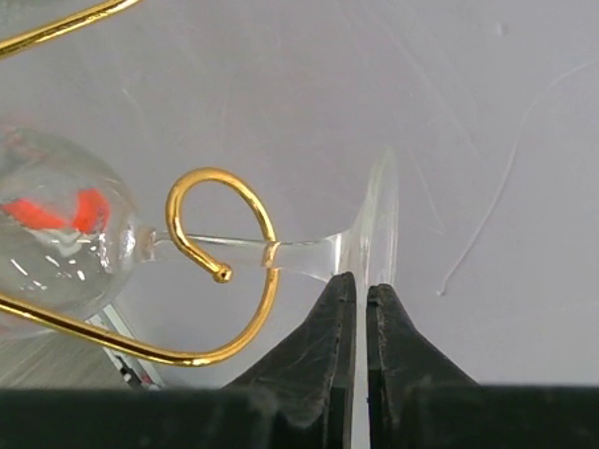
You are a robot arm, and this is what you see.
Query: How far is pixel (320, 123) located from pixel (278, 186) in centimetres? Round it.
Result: Pixel (278, 186) lies at a distance from pixel (320, 123) of about 6 cm.
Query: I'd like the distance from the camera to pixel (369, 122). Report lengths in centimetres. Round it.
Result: Seen from the camera, pixel (369, 122) lies at a depth of 31 cm.
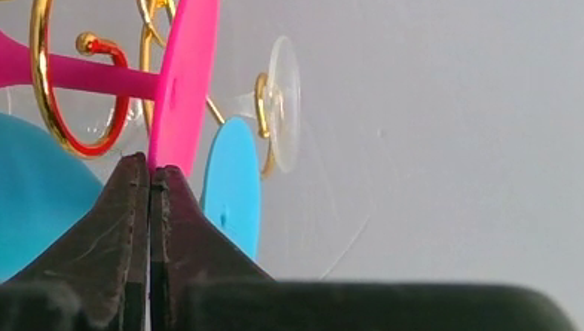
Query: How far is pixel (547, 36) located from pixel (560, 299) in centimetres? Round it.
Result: Pixel (560, 299) lies at a distance from pixel (547, 36) of about 16 cm.
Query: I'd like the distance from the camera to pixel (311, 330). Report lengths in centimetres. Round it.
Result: Seen from the camera, pixel (311, 330) lies at a depth of 3 cm.
